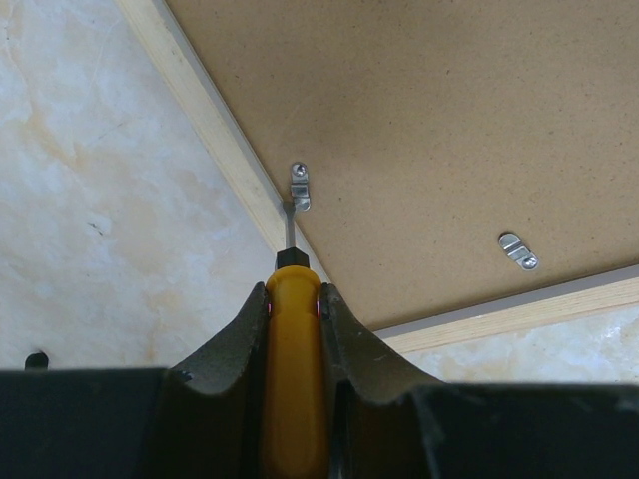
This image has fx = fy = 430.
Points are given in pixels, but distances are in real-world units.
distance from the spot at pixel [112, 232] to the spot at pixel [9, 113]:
8.1 cm.
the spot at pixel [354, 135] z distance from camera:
18.1 cm.
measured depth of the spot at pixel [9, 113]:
22.0 cm.
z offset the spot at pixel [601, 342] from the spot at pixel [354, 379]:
14.7 cm.
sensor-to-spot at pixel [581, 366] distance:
22.8 cm.
